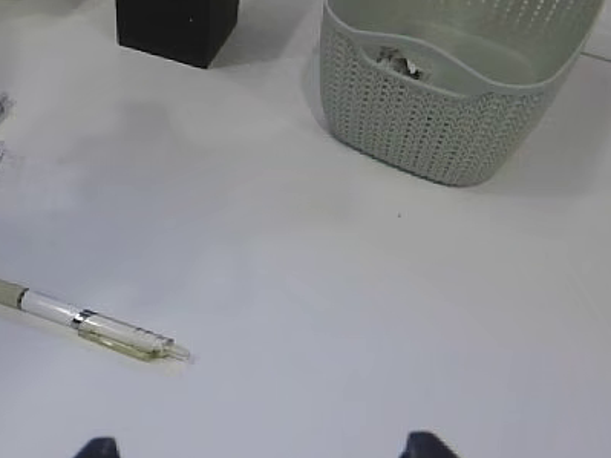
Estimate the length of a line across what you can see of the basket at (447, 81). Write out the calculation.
Physical span: about 14.7 cm
Opposite edges: (320, 73), (567, 73)
Apparent span = 567 - 320 = 247 px
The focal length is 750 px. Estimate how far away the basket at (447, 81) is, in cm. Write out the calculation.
Distance from the camera = focal length * physical span / apparent span = 750 * 14.7 / 247 = 44.6 cm
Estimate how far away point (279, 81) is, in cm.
55.3
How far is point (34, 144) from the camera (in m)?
0.490
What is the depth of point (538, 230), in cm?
48.2
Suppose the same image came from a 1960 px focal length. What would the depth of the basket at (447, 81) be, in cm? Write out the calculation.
Distance from the camera = focal length * physical span / apparent span = 1960 * 14.7 / 247 = 116.6 cm
